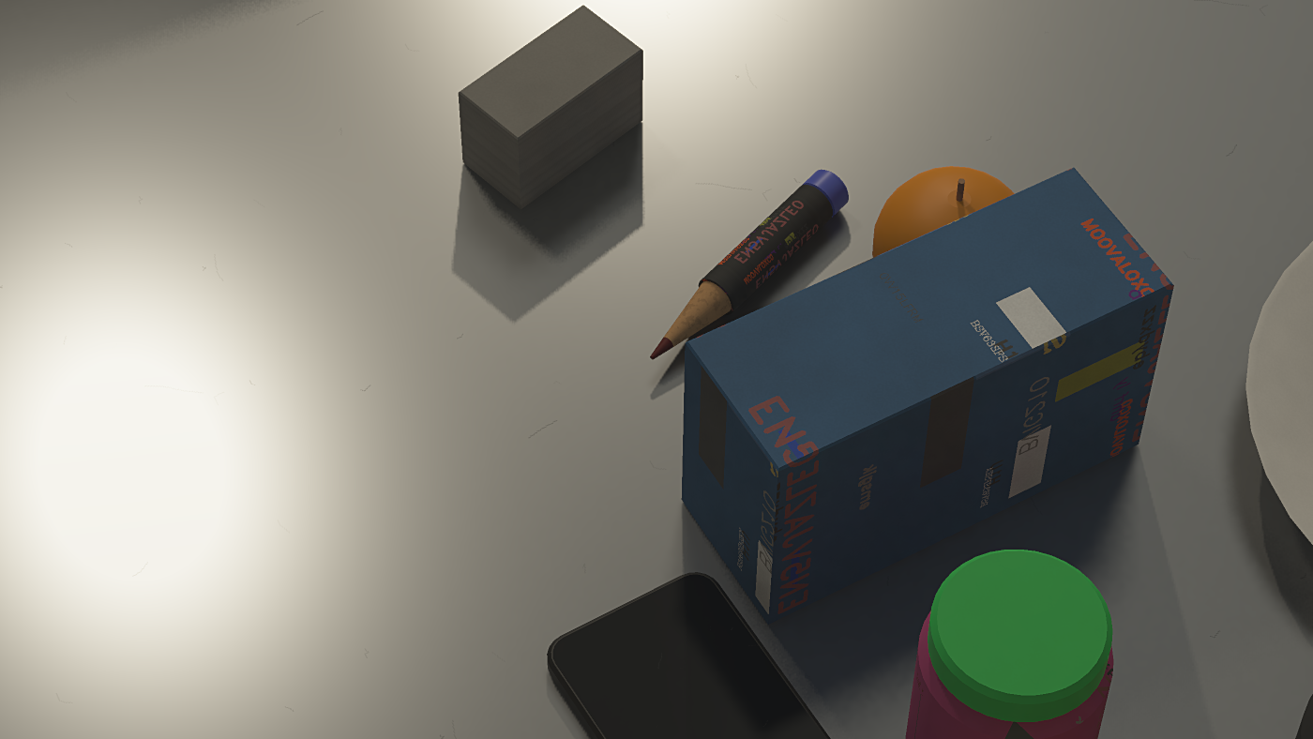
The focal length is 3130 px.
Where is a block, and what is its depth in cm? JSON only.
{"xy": [551, 106], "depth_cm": 119.6}
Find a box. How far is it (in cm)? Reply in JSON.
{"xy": [920, 392], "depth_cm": 104.9}
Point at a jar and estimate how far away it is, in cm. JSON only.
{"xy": [1013, 653], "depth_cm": 97.8}
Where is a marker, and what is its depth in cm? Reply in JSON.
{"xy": [759, 255], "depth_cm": 118.6}
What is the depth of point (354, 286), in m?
1.197
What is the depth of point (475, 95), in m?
1.199
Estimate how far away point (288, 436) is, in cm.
115.5
